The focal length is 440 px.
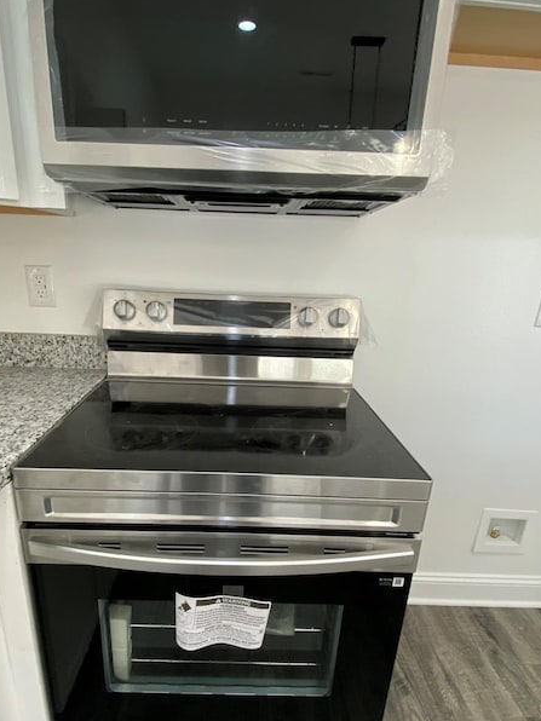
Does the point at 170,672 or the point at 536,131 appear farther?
the point at 536,131

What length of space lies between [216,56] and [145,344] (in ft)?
2.30

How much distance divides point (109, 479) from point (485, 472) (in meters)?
1.32

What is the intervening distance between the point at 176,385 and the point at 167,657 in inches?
26.2

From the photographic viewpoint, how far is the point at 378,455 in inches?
35.5

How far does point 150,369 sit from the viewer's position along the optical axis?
4.06 ft

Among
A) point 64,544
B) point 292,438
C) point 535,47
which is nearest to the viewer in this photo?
point 64,544

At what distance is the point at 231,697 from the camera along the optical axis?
0.89 meters

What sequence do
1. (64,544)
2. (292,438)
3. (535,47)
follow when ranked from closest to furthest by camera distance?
(64,544), (292,438), (535,47)

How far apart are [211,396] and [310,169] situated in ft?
2.00

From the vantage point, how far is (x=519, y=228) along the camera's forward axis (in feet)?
4.52

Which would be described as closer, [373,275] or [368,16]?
[368,16]

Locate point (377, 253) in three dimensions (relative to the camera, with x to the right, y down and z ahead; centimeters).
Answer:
(31, -31, 135)

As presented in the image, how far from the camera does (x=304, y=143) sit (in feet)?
2.79

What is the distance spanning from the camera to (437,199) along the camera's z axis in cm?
133

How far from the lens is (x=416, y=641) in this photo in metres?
1.47

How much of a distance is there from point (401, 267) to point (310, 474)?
82cm

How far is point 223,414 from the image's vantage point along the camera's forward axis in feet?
3.54

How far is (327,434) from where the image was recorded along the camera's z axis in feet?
3.29

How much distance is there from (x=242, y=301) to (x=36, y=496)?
74cm

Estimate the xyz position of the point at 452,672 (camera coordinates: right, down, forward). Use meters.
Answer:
(0.58, 1.01, 1.37)

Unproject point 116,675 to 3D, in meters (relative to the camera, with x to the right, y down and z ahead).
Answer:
(-0.34, 0.69, 0.88)

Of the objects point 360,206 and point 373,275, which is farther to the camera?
point 373,275
